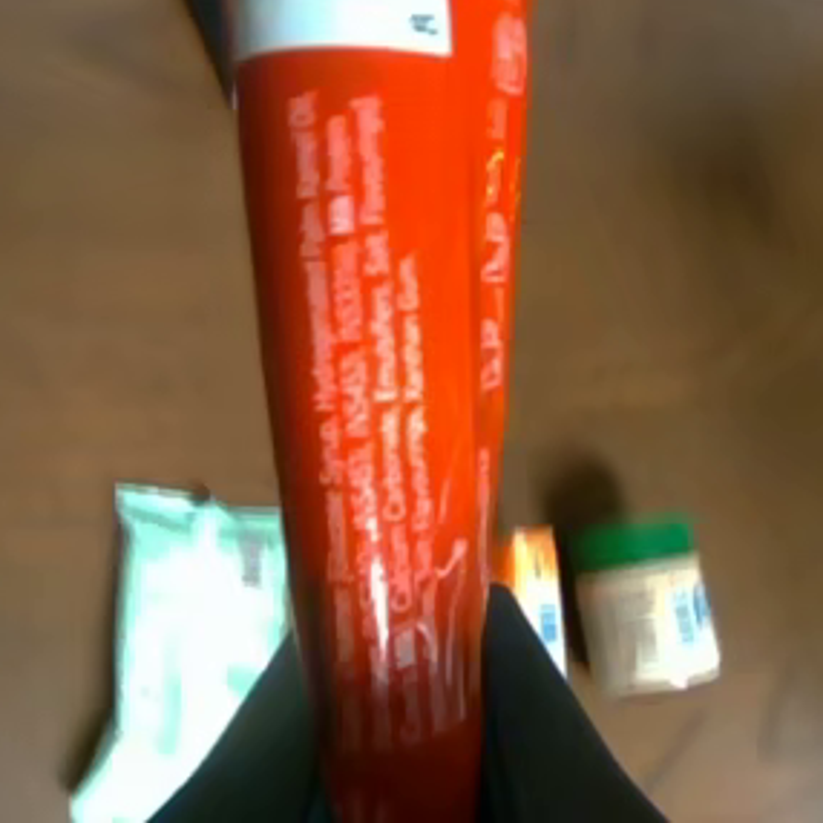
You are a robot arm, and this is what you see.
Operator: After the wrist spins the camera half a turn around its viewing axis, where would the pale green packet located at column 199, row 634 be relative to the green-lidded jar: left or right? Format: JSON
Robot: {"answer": "right"}
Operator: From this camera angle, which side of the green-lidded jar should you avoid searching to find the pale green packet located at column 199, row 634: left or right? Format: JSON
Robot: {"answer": "right"}
